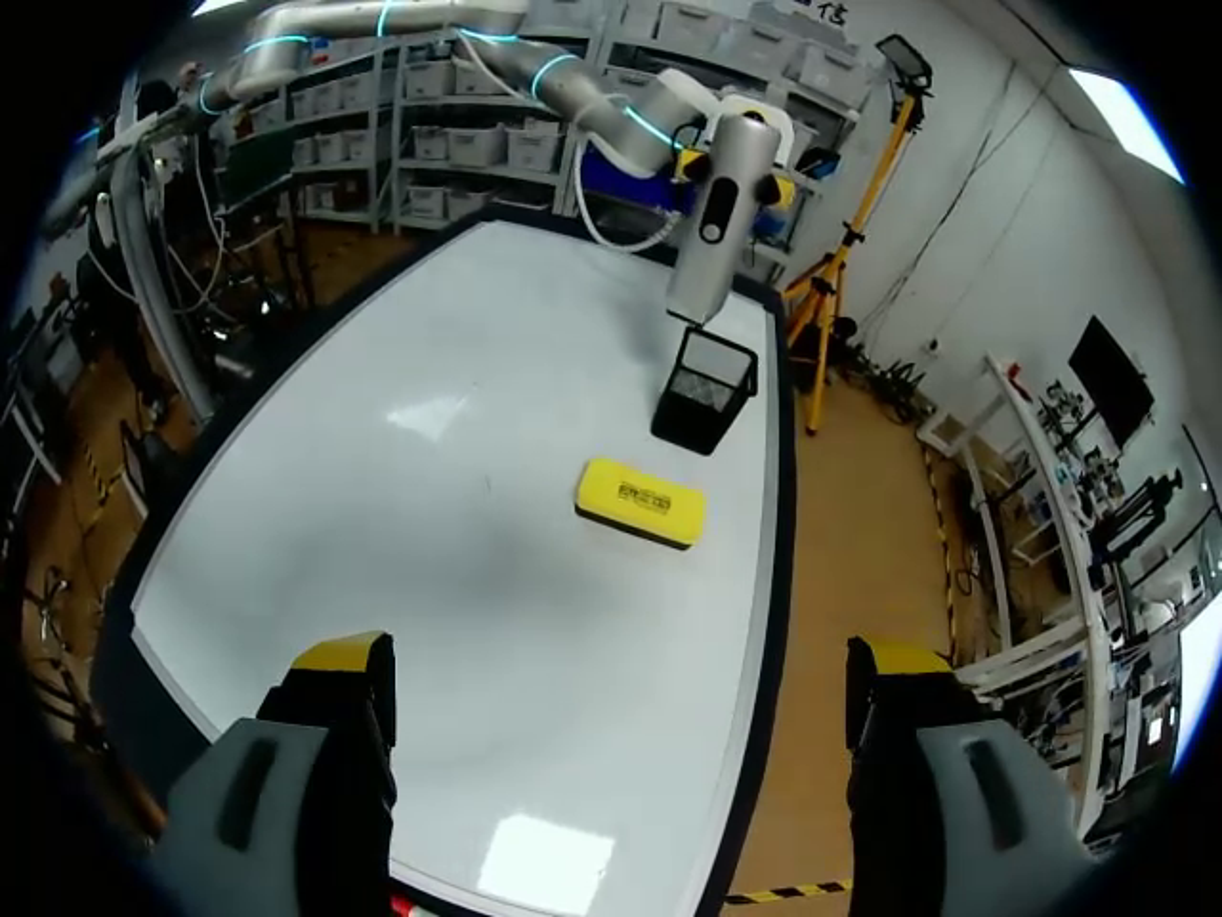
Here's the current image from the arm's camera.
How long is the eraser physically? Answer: 0.112 metres
